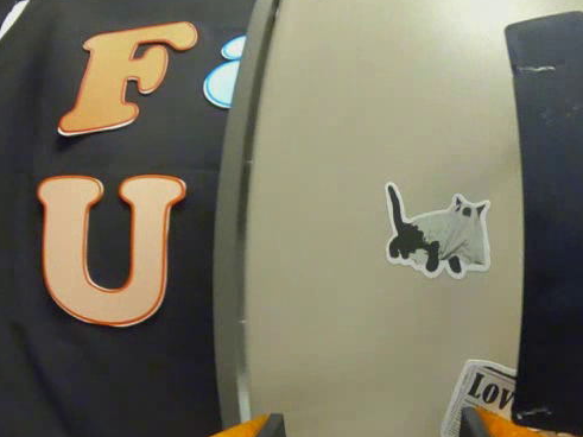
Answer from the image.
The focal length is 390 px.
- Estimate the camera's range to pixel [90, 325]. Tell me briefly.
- I'd say 24in.
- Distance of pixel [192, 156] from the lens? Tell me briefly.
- Looks like 26in.
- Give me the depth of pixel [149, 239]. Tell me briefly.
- About 25in.
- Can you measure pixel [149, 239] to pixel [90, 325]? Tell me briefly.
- Roughly 9in.
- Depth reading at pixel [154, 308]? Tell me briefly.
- Roughly 25in.
